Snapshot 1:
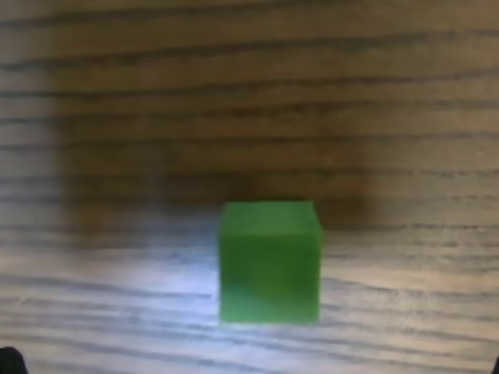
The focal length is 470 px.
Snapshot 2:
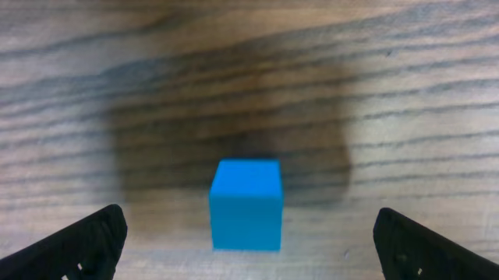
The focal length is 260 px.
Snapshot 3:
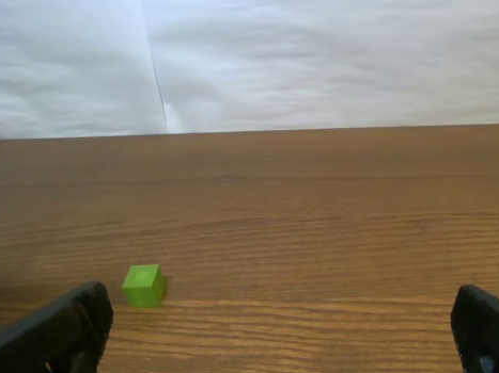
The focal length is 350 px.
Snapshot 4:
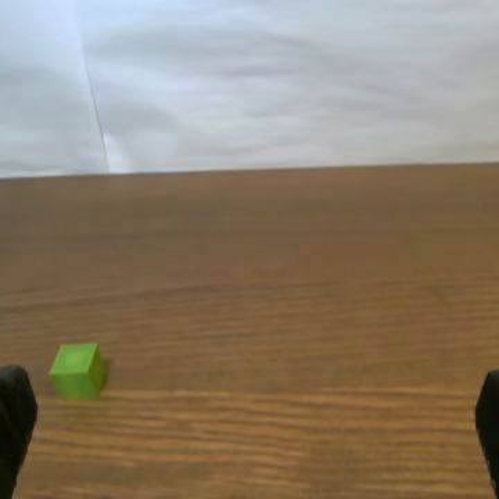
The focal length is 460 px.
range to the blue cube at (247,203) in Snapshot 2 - 8.9 cm
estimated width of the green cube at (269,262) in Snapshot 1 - 2.6 cm
